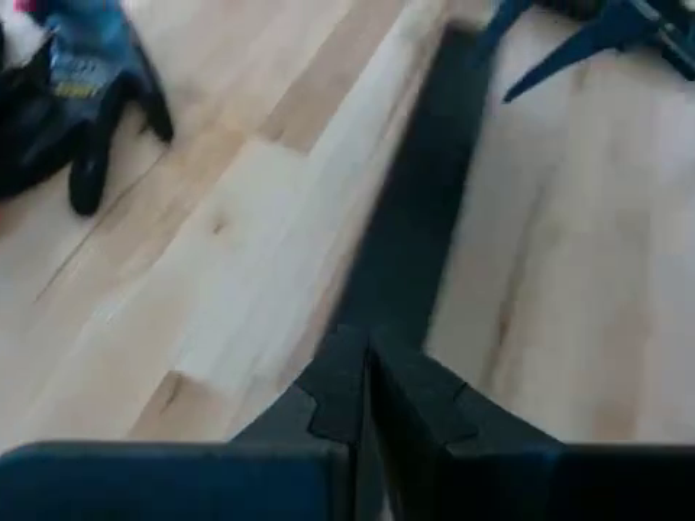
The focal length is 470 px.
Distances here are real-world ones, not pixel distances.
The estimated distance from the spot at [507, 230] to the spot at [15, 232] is 13.1 inches.
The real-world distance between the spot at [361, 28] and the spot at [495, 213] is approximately 9.0 inches.
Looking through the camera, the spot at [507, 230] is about 14.1 inches away.
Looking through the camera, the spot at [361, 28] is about 17.8 inches away.
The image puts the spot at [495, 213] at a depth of 14.4 inches.
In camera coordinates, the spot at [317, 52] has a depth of 16.5 inches.
